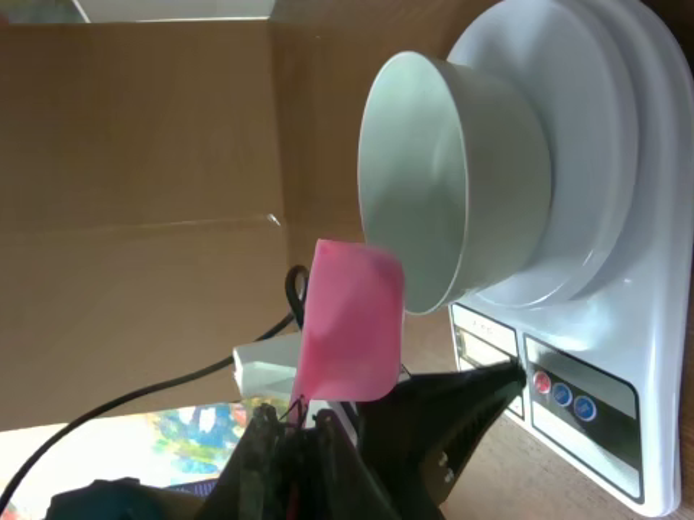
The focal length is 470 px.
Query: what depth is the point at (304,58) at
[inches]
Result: Close to 28.1 in.
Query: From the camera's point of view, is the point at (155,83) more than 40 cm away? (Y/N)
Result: Y.
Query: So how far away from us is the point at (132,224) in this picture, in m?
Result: Somewhere near 0.915 m.
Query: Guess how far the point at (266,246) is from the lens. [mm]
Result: The camera is 1000 mm from the point at (266,246).
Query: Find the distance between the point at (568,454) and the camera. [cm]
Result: Depth: 24.1 cm.
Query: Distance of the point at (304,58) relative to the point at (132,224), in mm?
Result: 482 mm or so.
